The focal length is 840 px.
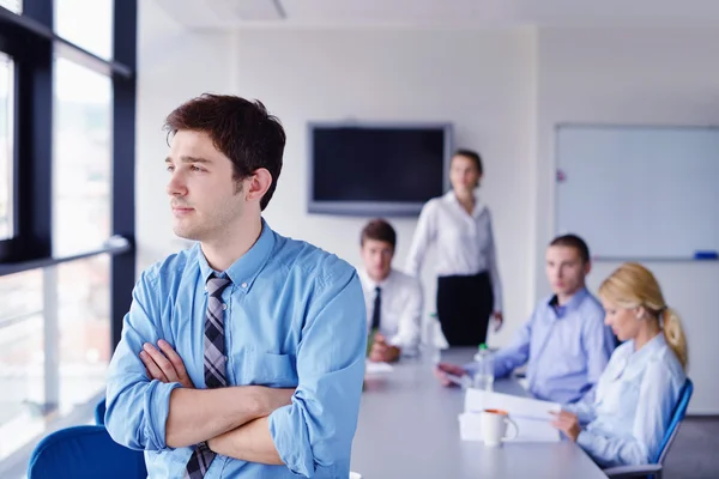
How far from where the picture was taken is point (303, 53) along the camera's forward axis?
248 inches

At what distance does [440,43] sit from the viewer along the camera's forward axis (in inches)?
248

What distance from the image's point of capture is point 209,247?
1.60 meters

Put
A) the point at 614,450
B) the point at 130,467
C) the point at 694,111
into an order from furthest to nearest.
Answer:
1. the point at 694,111
2. the point at 614,450
3. the point at 130,467

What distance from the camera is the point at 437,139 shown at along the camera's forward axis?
6.20m

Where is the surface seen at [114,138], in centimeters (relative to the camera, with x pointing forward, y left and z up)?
(588, 172, 71)

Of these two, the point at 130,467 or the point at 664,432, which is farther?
the point at 664,432

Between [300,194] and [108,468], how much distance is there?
4369mm

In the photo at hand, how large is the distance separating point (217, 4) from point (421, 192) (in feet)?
6.63

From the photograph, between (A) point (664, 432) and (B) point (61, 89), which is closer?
(A) point (664, 432)

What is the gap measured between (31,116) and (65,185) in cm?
137

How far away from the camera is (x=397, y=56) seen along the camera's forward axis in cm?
631

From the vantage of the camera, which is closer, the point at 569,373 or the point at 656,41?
the point at 569,373

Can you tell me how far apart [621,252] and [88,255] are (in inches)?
147

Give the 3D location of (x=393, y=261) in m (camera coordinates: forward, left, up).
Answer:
(6.39, -0.26, -0.17)

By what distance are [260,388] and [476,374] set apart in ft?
6.87

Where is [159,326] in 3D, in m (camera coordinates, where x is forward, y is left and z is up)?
(1.61, 0.38, -0.17)

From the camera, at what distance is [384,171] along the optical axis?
20.5 feet

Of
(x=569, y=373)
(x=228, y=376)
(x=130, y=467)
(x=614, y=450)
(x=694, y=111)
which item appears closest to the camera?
(x=228, y=376)

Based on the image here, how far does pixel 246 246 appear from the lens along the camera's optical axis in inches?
62.9

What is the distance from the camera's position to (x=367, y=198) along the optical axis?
6.27 metres

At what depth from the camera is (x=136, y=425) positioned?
5.01ft

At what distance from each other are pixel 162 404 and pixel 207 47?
525cm
